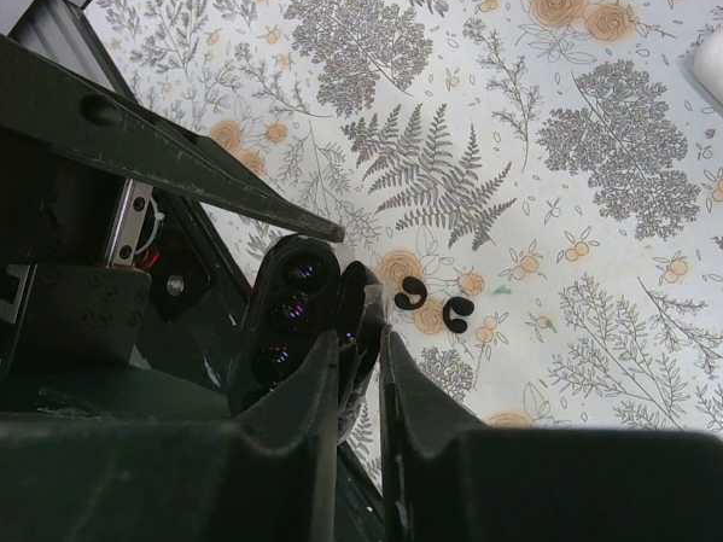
From the camera's viewpoint, the closer of the spot at pixel 293,280 and the spot at pixel 25,104 is the spot at pixel 25,104.
From the camera's viewpoint, the closer of the spot at pixel 192,427 and the spot at pixel 240,310 is the spot at pixel 192,427.
From the camera's viewpoint, the closer of the spot at pixel 410,184 and the spot at pixel 261,330 is the spot at pixel 261,330.
The camera sees the spot at pixel 447,208 at a depth of 36.8 cm.
The distance of the spot at pixel 240,310 from the spot at pixel 410,184 is about 18.9 cm.
The spot at pixel 192,427 and the spot at pixel 25,104 are 12.3 cm apart.
